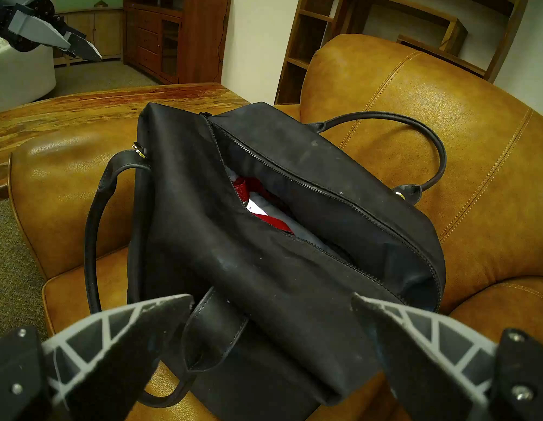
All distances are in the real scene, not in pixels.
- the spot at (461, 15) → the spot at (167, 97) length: 1499 millimeters
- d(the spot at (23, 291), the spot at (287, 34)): 2158 millimeters
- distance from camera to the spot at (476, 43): 1102 millimeters
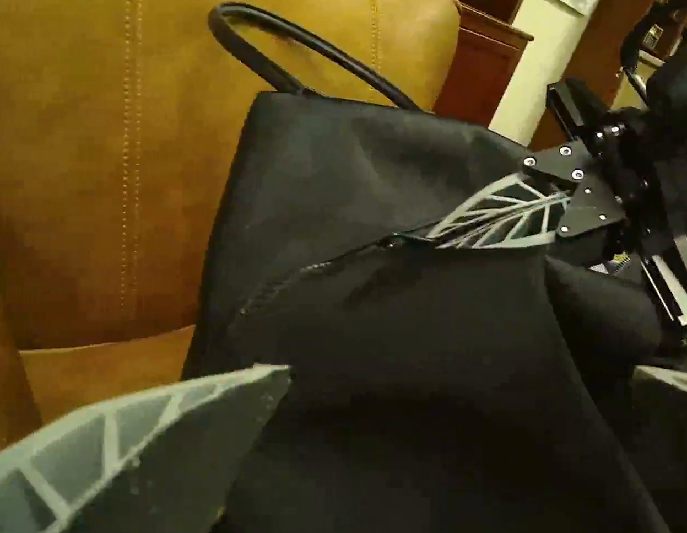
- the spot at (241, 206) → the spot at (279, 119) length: 47 millimeters
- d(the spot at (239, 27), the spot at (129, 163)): 163 millimeters
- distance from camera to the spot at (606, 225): 227 millimeters
